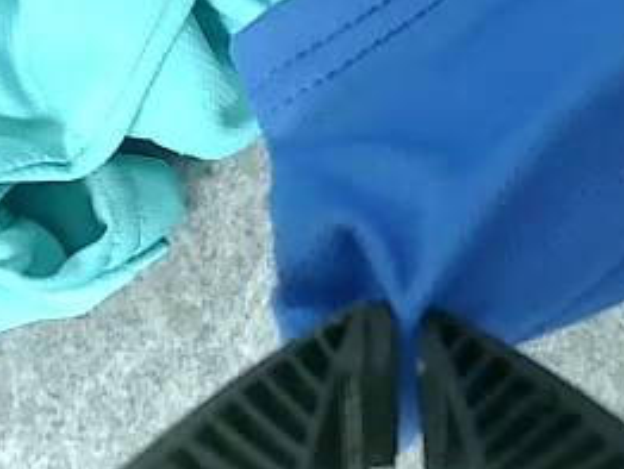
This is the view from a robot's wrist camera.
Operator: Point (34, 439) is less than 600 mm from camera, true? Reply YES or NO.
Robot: YES.
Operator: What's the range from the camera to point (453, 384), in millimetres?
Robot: 116 mm.
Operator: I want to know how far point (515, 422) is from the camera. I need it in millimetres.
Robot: 109 mm.
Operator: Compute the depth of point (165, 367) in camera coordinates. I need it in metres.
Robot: 0.260 m.
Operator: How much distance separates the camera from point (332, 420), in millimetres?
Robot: 114 mm.
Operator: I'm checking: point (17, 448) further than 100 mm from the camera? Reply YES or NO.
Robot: YES.
